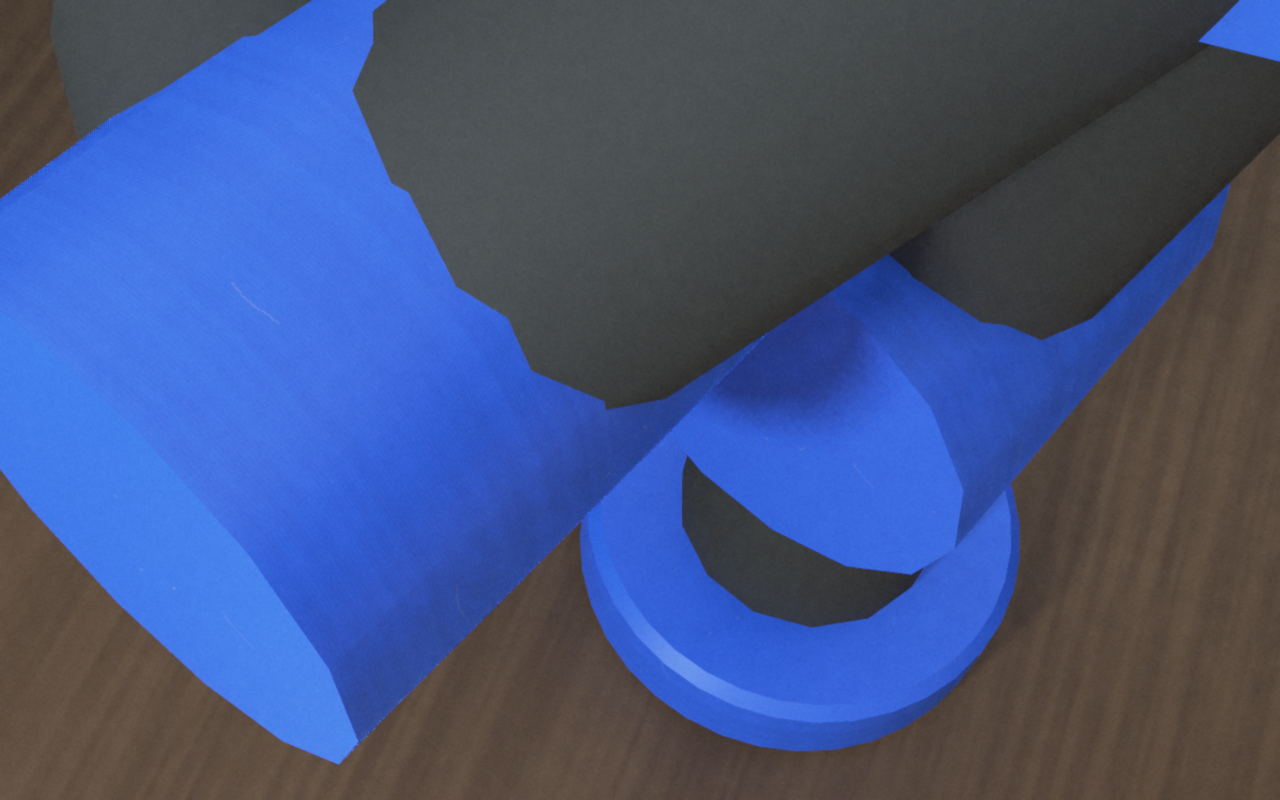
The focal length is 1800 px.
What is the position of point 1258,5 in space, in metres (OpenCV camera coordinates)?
(0.086, -0.055, 0.251)

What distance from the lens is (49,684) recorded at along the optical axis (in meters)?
0.546

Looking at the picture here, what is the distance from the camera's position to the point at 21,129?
642mm

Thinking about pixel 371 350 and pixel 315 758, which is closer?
pixel 371 350

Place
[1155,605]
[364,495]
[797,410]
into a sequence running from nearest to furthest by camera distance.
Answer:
[364,495] < [797,410] < [1155,605]

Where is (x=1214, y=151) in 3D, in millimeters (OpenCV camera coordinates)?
(103, -44, 322)

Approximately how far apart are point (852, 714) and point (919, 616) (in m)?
0.038

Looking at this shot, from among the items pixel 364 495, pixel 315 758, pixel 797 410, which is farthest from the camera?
pixel 315 758

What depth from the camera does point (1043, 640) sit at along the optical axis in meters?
0.588

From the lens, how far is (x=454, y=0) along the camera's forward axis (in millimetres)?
269

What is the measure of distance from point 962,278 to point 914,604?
7.90 inches

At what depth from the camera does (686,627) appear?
53.9 cm

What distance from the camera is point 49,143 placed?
2.101ft

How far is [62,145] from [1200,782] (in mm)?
442

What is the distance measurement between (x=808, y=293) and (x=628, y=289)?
3.3 centimetres

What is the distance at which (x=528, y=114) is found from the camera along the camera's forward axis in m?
0.259

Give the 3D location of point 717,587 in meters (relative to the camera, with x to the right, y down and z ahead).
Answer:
(0.023, 0.057, 0.546)

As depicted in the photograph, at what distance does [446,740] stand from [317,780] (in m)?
0.040

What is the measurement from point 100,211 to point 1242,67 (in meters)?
0.183

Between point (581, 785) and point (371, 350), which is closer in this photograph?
point (371, 350)

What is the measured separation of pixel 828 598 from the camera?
0.524 m

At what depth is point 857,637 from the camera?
543 mm

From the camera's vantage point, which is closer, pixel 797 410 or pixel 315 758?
pixel 797 410
